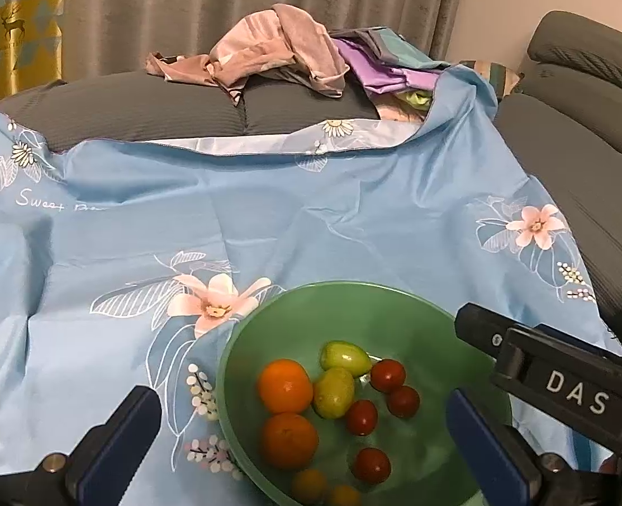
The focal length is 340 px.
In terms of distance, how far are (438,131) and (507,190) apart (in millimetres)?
185

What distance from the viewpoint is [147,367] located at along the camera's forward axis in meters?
0.263

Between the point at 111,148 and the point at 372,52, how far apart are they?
1.685 ft

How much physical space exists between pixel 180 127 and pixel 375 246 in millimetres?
378

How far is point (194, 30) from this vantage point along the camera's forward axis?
79.2 cm

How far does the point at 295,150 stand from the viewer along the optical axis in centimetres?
58.4

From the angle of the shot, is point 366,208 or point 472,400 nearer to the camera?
point 472,400

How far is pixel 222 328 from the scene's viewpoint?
28.1 cm

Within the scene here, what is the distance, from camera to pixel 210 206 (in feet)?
1.665

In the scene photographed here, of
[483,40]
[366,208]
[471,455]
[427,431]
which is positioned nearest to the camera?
[471,455]

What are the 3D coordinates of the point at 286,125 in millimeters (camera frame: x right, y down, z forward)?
(-43, -233, 595)

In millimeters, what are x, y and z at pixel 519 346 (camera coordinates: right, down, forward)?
(71, 30, 97)

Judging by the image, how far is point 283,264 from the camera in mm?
412

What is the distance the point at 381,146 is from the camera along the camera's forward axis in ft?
1.922

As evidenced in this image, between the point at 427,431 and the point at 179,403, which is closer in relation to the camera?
the point at 179,403

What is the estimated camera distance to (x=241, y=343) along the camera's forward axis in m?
0.228

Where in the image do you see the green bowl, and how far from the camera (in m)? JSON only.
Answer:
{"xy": [365, 311], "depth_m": 0.300}

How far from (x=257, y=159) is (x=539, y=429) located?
1.853 ft
